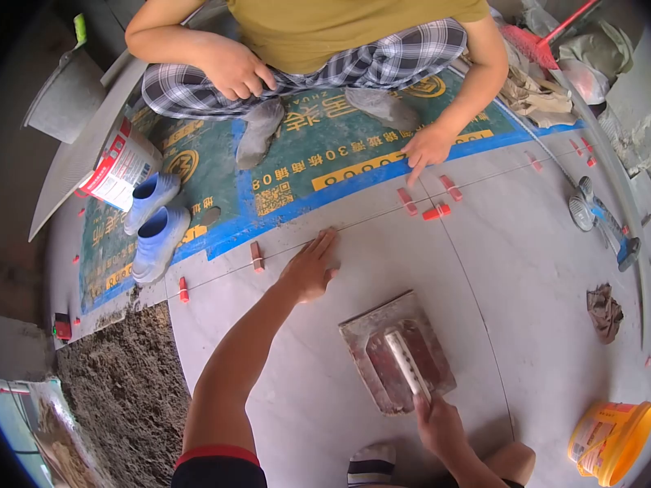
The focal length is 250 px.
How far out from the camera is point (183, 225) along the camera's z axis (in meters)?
0.63

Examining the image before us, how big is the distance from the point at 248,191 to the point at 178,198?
266mm

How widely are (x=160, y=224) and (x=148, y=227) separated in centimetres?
7.0

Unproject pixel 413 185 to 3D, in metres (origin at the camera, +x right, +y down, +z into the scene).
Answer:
(0.207, -0.141, 0.559)

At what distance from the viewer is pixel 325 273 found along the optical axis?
1.679 feet

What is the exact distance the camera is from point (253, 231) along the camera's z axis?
60.4 centimetres

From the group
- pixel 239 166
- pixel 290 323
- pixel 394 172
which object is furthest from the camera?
pixel 239 166

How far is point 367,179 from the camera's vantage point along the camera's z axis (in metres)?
0.59

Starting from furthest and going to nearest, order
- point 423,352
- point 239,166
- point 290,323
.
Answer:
point 239,166 → point 290,323 → point 423,352

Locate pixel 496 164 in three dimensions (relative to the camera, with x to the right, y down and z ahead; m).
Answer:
(0.452, -0.218, 0.528)

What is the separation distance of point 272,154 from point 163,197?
373 millimetres

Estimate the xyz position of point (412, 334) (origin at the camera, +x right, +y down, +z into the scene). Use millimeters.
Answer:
(151, 159, 399)

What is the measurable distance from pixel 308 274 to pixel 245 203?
0.28 m

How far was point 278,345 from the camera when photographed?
20.15 inches

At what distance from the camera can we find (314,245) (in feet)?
1.76

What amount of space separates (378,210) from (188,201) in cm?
55.9

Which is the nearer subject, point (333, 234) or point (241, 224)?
point (333, 234)

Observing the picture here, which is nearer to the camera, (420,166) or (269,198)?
(420,166)

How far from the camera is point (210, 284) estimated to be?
1.918 ft

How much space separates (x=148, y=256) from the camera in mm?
567

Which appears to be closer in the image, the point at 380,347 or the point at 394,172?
the point at 380,347

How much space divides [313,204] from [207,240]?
0.31 metres

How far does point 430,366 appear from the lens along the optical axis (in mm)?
381
